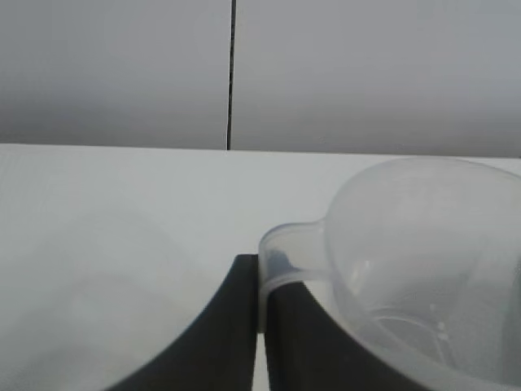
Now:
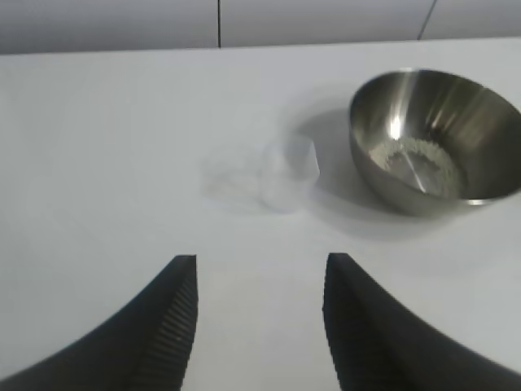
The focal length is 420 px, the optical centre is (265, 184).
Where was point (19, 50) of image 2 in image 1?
out of view
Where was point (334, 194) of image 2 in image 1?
out of view
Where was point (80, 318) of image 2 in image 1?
out of view
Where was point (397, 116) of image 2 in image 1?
out of view
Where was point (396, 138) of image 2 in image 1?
out of view
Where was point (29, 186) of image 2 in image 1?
out of view
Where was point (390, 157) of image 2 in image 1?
out of view
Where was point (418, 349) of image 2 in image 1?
on the gripper
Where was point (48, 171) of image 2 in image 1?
out of view
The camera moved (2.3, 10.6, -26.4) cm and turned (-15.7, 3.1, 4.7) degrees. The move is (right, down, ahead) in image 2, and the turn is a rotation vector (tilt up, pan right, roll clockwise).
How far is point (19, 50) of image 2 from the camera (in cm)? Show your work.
Same point in image 1: out of view, so can't triangulate
Depth: about 68.2 cm
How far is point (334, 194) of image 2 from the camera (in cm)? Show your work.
Same point in image 1: out of view, so can't triangulate
Depth: about 49.6 cm
